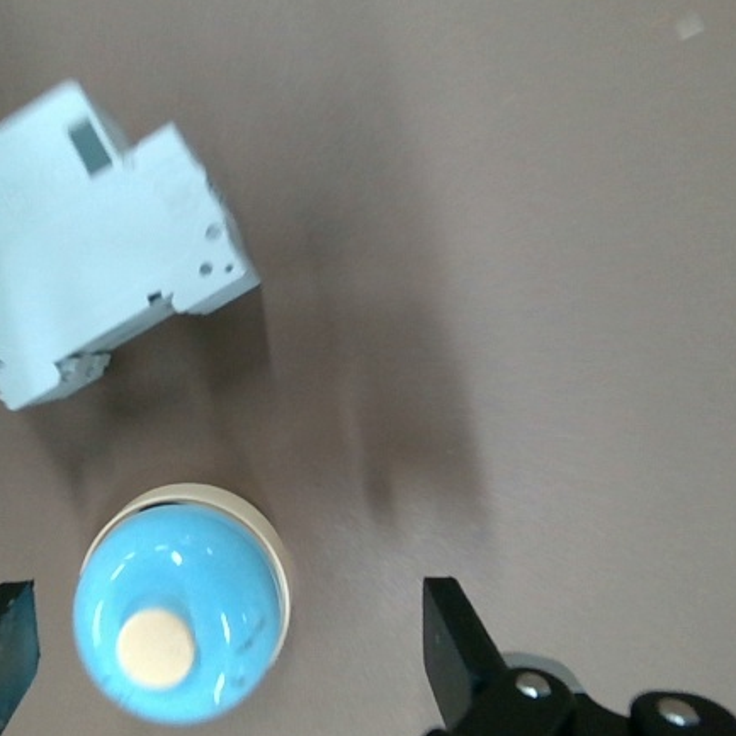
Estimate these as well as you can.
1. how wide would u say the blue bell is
Roughly 2.3 in
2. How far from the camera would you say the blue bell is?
Roughly 6.5 in
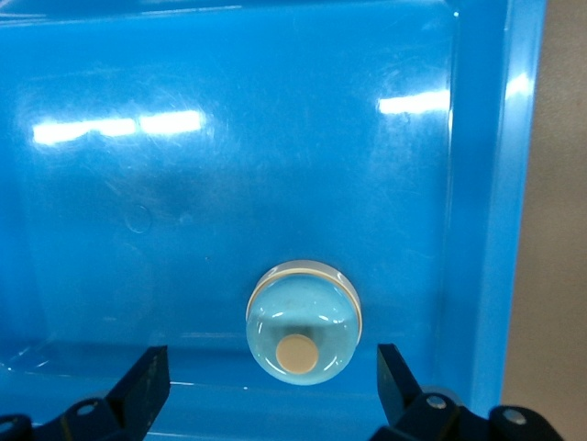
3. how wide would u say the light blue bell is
Roughly 2.3 in
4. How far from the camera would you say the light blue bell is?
Roughly 6.7 in
